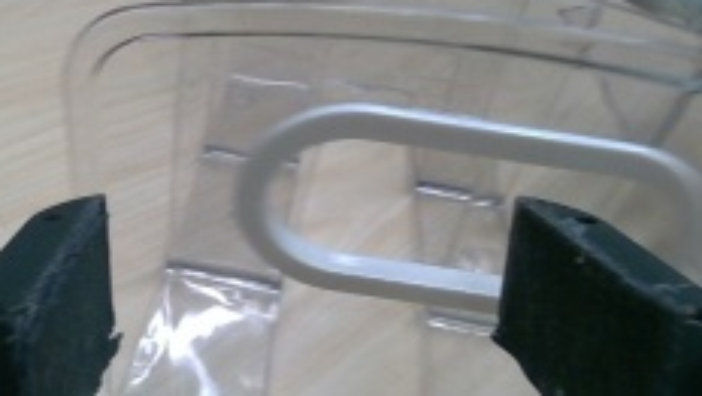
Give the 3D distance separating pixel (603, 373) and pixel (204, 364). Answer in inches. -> 6.4 in.
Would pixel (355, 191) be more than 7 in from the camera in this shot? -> Yes.
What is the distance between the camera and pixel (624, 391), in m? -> 0.079 m.
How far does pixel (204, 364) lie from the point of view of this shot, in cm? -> 22.0 cm.
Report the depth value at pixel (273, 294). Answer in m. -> 0.251 m.
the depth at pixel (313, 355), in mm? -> 234 mm.
